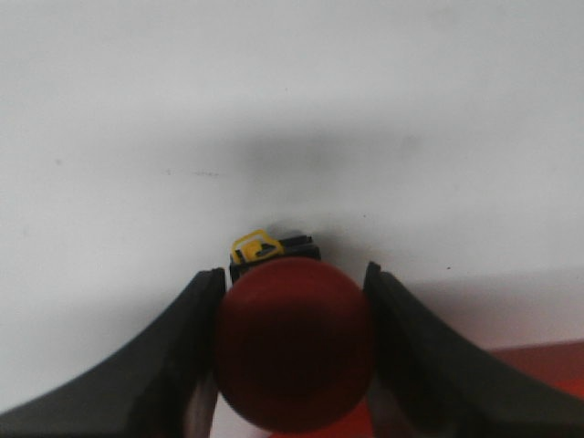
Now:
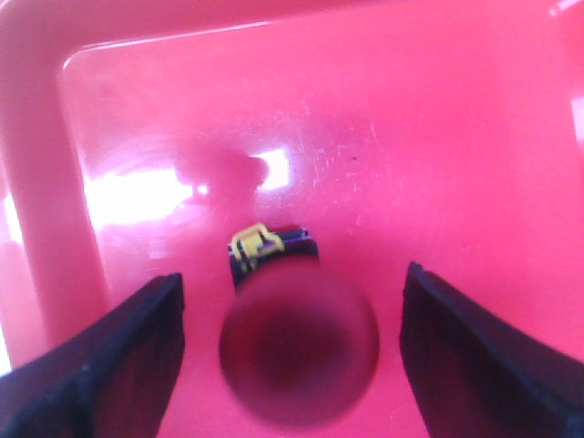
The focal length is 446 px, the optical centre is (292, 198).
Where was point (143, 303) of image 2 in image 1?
on the gripper
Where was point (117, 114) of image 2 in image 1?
out of view
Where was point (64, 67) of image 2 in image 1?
out of view
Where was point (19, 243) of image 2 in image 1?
out of view
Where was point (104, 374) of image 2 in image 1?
on the gripper
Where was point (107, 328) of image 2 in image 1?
on the gripper
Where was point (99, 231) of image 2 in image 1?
out of view
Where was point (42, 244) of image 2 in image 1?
out of view
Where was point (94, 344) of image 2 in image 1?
on the gripper
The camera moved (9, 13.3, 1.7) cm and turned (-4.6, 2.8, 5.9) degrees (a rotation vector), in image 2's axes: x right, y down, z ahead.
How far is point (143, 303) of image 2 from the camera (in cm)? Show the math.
In image 1: it moves with the camera, so can't triangulate
Depth by eye ≈ 9.7 cm
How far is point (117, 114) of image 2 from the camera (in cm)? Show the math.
In image 1: out of view, so can't triangulate
Depth by eye ≈ 16.8 cm
